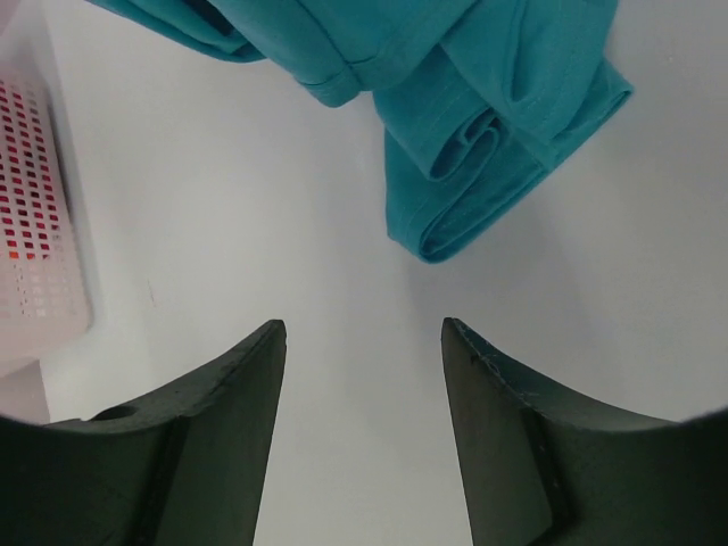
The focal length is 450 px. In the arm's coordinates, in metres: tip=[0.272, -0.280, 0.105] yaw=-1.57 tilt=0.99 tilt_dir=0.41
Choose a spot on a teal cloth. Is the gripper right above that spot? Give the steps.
Teal cloth: at (491, 88)
Where the gripper would land: (460, 308)
Error right in the image ≈ 0.032 m
Error up in the image ≈ 0.089 m
Image right, in the arm's axes = (cos(yaw), sin(yaw)) = (cos(-1.57), sin(-1.57)) = (0.001, -1.000)
Image up, in the arm's axes = (-sin(yaw), cos(yaw)) = (1.000, 0.001)
Move = error right · image right + error up · image up = 0.032 · (0.001, -1.000) + 0.089 · (1.000, 0.001) = (0.089, -0.032) m
Target = tip + move = (0.272, -0.280) + (0.089, -0.032) = (0.361, -0.312) m
Length of the move = √(0.089² + (-0.032)²) = 0.095 m
Lined up (within 0.02 m)? 0.095 ≥ 0.02, so no
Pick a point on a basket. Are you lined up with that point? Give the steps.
Basket: at (43, 307)
Where the gripper would land: (460, 308)
Error right in the image ≈ -0.371 m
Error up in the image ≈ -0.009 m
Image right, in the arm's axes = (cos(yaw), sin(yaw)) = (cos(-1.57), sin(-1.57)) = (0.001, -1.000)
Image up, in the arm's axes = (-sin(yaw), cos(yaw)) = (1.000, 0.001)
Move = error right · image right + error up · image up = -0.371 · (0.001, -1.000) + (-0.009) · (1.000, 0.001) = (-0.009, 0.371) m
Target = tip + move = (0.272, -0.280) + (-0.009, 0.371) = (0.263, 0.091) m
Length of the move = √((-0.009)² + 0.371²) = 0.371 m
Lined up (within 0.02 m)? 0.371 ≥ 0.02, so no
